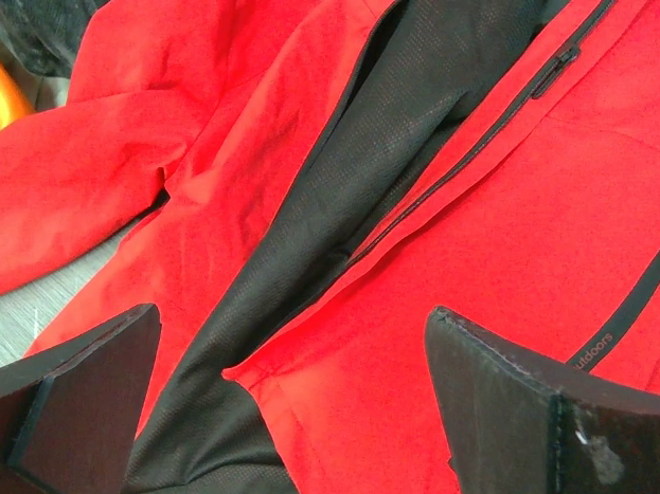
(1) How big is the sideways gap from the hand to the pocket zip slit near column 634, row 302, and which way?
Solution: right: 7.5 inches
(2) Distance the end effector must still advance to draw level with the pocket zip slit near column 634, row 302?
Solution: roughly 2.4 inches
